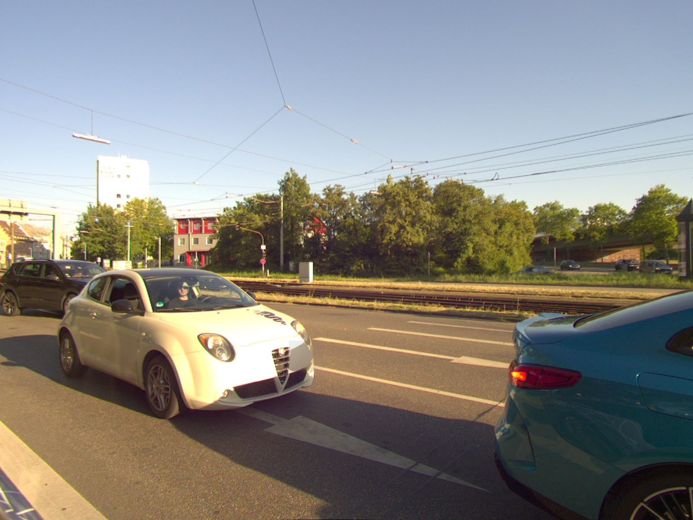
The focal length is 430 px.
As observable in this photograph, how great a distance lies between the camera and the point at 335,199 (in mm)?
55280

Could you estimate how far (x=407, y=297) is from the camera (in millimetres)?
21714

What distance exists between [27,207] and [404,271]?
3627 centimetres

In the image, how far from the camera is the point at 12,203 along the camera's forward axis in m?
35.2

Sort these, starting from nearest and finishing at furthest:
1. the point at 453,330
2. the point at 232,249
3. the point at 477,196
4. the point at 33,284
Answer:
the point at 453,330, the point at 33,284, the point at 477,196, the point at 232,249

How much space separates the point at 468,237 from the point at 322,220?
18991 mm

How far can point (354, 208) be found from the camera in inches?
2307

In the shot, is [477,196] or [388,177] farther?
[388,177]

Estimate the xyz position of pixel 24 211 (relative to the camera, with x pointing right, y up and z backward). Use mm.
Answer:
(-26926, 3972, -35280)

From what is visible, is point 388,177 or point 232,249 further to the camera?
point 232,249

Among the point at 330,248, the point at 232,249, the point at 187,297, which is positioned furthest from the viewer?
the point at 232,249

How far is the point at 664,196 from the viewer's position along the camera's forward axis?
73.3 m

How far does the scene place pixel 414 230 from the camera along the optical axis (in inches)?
1855

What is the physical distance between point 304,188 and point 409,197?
20.2 m

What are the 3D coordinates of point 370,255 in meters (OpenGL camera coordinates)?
(2.86, 0.55, -52.38)

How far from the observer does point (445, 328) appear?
401 inches

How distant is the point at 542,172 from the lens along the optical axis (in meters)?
19.9

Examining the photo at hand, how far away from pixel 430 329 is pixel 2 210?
38744 millimetres

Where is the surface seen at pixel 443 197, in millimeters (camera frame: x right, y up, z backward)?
(11350, 7077, -51050)

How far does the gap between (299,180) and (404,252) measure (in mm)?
20667

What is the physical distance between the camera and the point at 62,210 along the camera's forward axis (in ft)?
132

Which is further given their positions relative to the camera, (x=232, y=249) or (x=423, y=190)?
(x=232, y=249)

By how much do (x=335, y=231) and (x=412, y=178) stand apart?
13158mm
